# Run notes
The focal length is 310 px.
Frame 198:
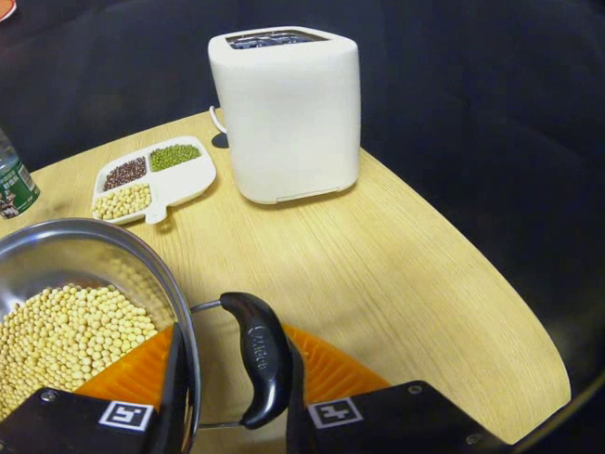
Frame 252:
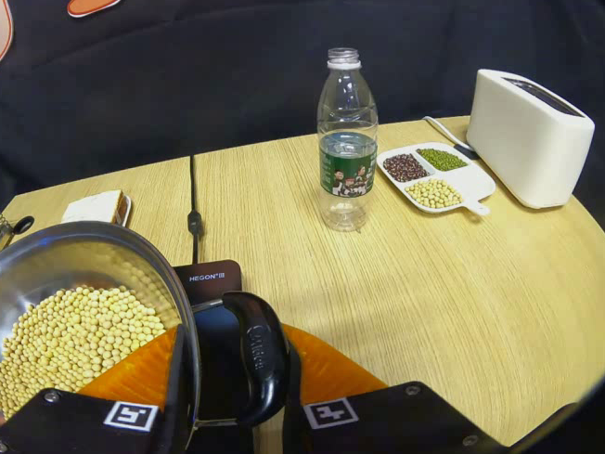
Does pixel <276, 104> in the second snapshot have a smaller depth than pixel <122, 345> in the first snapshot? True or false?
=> False.
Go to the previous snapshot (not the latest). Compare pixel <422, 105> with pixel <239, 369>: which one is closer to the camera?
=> pixel <239, 369>
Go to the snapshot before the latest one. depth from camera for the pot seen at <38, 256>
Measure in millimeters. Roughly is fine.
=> 174
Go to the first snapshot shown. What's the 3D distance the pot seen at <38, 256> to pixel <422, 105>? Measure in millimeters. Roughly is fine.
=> 746
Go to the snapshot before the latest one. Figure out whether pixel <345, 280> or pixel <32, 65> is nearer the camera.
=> pixel <345, 280>
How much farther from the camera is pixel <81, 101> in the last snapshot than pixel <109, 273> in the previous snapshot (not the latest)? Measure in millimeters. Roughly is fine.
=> 176
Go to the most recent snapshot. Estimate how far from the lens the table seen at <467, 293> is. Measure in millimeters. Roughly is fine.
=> 272
